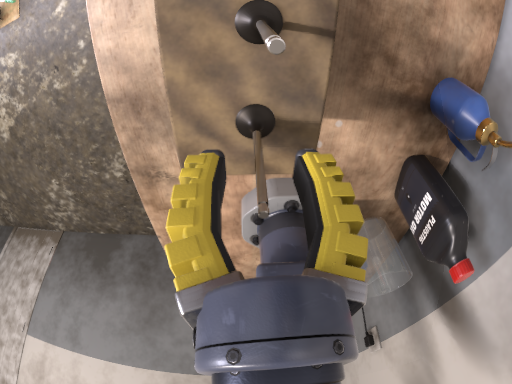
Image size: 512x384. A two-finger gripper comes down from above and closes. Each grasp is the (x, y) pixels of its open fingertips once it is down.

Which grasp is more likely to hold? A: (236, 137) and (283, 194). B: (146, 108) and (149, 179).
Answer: A

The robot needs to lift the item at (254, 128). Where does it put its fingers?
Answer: [[233, 173], [284, 168]]

